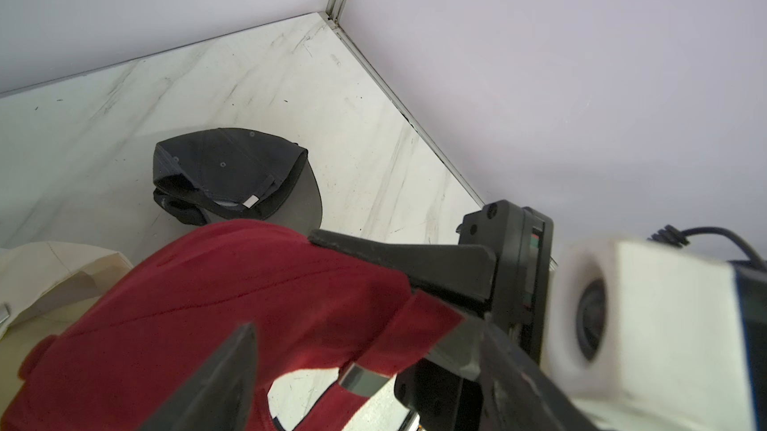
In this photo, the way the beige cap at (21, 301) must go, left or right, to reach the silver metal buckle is right.
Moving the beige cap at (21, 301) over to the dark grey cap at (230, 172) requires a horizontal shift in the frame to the right.
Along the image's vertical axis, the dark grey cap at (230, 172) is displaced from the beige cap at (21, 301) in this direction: up.
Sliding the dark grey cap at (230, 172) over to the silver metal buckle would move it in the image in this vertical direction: down.
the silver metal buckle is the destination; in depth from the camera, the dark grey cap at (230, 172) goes closer
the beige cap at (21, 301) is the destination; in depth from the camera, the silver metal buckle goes farther
